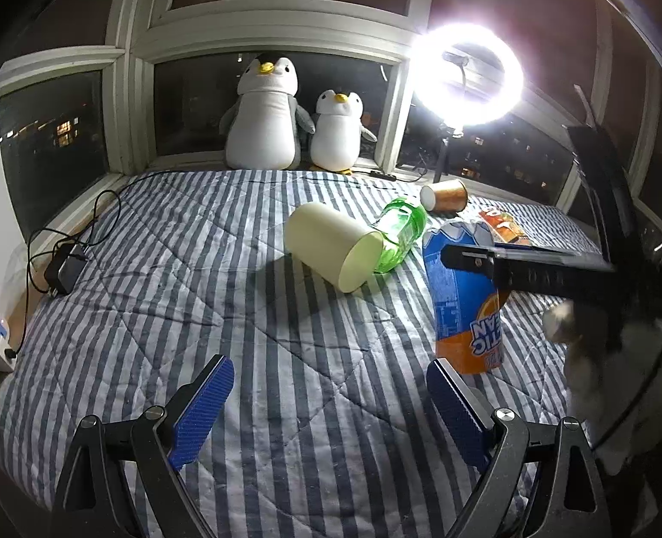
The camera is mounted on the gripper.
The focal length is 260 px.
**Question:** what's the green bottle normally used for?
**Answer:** Holding a drink

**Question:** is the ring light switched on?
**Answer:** Yes, it's glowing bright white.

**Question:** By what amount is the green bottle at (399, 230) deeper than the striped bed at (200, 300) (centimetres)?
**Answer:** 6.5 cm.

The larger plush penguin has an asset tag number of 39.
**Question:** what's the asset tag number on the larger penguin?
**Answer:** The larger penguin's asset tag number is 39.

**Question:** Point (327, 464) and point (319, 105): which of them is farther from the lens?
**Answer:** Point (319, 105).

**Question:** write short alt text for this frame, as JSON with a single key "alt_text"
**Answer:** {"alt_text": "Gripper view of a striped quilted surface with containers lying on it and two plush penguins by a window at night"}

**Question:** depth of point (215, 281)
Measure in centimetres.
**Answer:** 27.8 cm.

